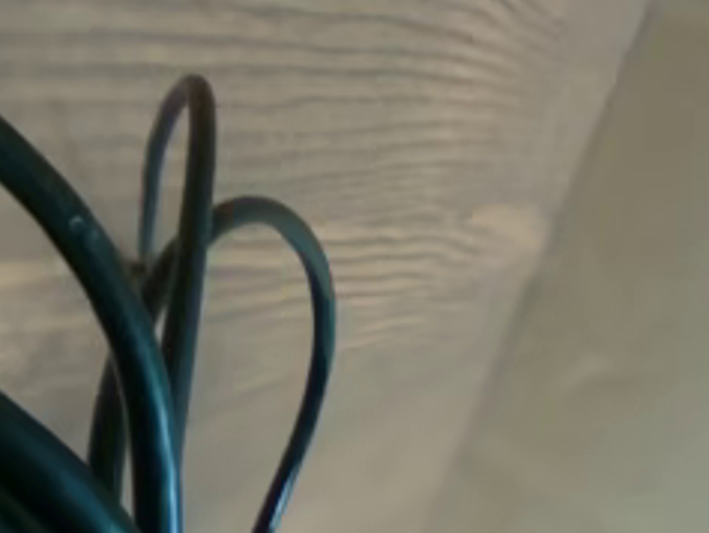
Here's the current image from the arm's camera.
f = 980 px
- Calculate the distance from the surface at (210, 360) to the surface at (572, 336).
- ~515 millimeters
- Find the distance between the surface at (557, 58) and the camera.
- I'd estimate 610 millimeters.
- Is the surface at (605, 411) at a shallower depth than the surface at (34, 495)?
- No.
